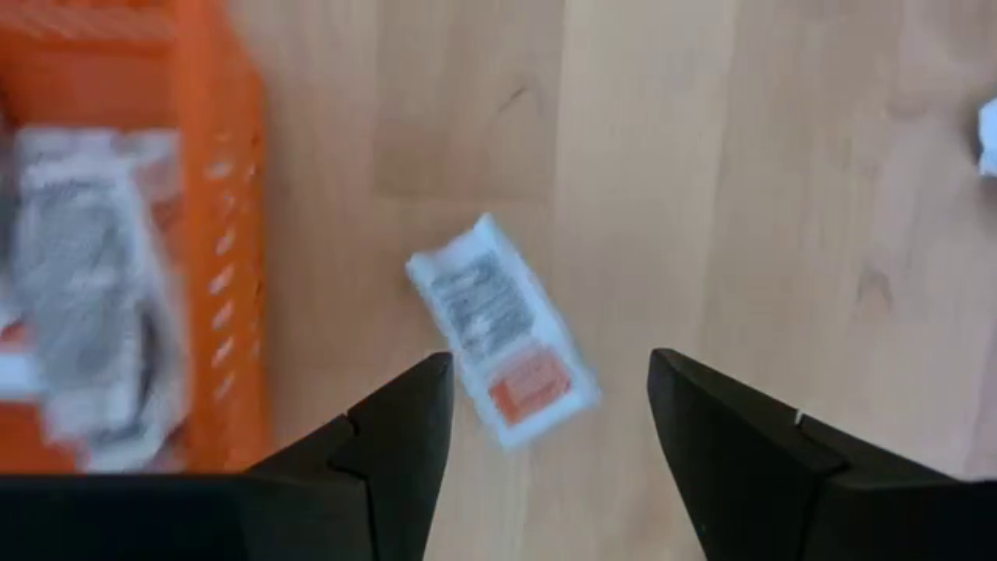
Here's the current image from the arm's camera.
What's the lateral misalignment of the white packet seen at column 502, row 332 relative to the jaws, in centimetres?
left by 1.0 centimetres
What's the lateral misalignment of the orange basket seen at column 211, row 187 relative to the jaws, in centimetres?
left by 5.8 centimetres
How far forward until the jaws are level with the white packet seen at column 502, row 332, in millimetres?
30 millimetres
